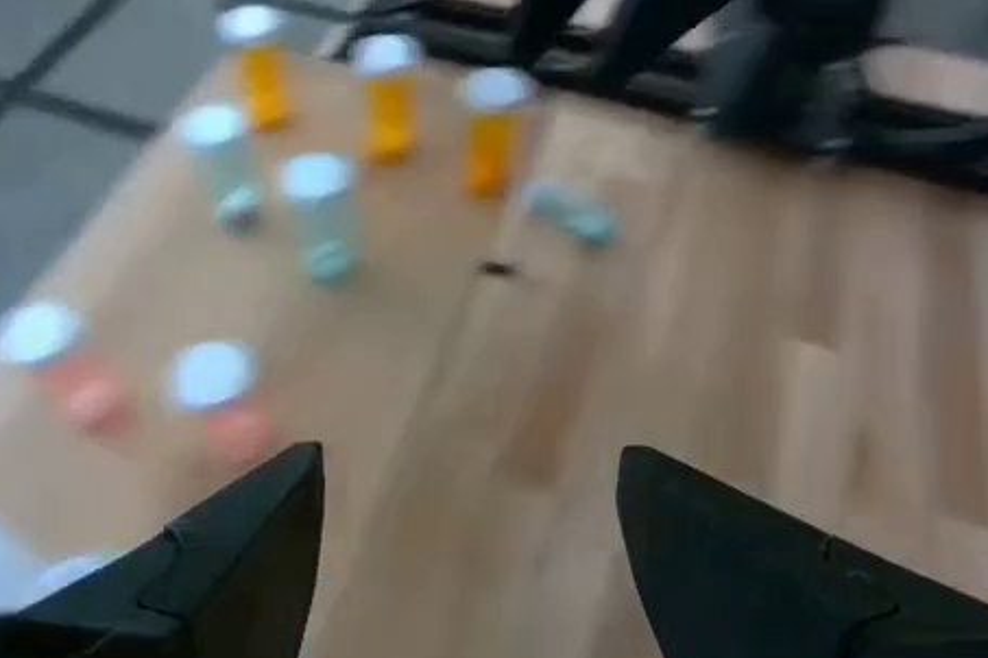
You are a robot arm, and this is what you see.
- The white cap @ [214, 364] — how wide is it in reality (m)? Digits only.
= 0.029
